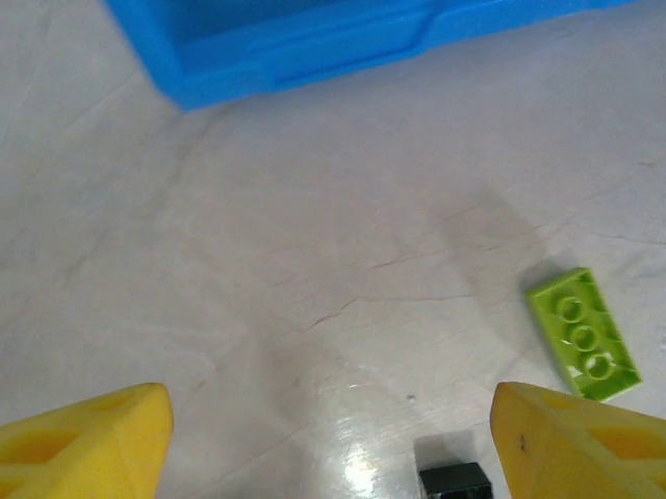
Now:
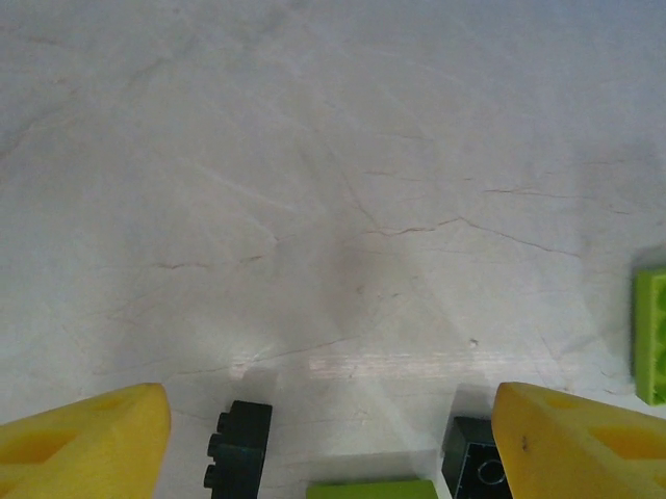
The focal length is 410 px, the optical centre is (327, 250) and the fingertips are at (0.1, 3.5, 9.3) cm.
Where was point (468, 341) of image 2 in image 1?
[407, 398]
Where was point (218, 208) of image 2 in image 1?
[160, 351]
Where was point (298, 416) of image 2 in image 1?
out of view
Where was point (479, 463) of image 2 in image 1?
out of view
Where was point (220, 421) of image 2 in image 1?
out of view
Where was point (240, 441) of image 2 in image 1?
out of view
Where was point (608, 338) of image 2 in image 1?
[529, 356]
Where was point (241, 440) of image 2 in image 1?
out of view
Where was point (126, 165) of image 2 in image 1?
[81, 342]
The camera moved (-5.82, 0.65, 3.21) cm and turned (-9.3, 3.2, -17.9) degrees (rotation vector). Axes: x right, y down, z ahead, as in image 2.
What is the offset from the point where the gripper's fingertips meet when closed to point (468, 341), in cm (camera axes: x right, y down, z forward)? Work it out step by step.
Same point in image 1: (407, 398)
Lens distortion: small
Without the rotation = (407, 398) rotated by (9.3, -3.2, 17.9) degrees = (344, 339)
Shift in x = 344 - 468 = -124 px
Pixels from centre = 344 - 327 = 17 px
Depth = (focal length × move right - pixels from centre × move ahead) / shift = (410 × (-5.82) - 17 × 3.21) / (-124) = (-2386.2 - 54.57) / (-124) = -2440.77 / (-124) = 19.7 cm
Right of the camera = (x - centre x) × depth / focal length = (468 - 327) × 19.7 / 410 = 6.8 cm
Down from the camera = (y - centre y) × depth / focal length = (341 - 250) × 19.7 / 410 = 4.4 cm
Offset = (right, down, depth) - fingertips = (6.8, 4.4, 19.7) - (0.1, 3.5, 9.3) = (6.7, 0.9, 10.4) cm
If I closed now, would that point be between the fingertips? no
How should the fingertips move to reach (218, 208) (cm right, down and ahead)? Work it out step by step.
Same point in image 1: (160, 351)
Lens distortion: small
Without the rotation = (160, 351) rotated by (9.3, -3.2, 17.9) degrees = (123, 226)
Shift in x = 123 - 218 = -95 px
Pixels from centre = 123 - 327 = -204 px
Depth = (focal length × move right - pixels from centre × move ahead) / shift = (410 × (-5.82) - (-204) × 3.21) / (-95) = (-2386.2 - (-654.84)) / (-95) = -1731.36 / (-95) = 18.2 cm
Right of the camera = (x - centre x) × depth / focal length = (218 - 327) × 18.2 / 410 = -4.8 cm
Down from the camera = (y - centre y) × depth / focal length = (208 - 250) × 18.2 / 410 = -1.9 cm
Offset = (right, down, depth) - fingertips = (-4.8, -1.9, 18.2) - (0.1, 3.5, 9.3) = (-4.9, -5.4, 8.9) cm
If I closed now, would that point be between the fingertips? no
